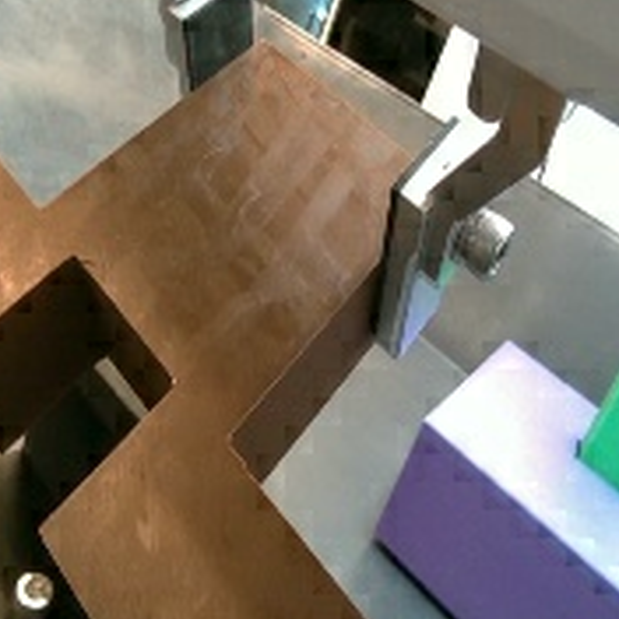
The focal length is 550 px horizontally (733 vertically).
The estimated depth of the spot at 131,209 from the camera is 12.1 cm.
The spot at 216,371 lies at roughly 10.3 cm from the camera.
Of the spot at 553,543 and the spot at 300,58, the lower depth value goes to the spot at 553,543.
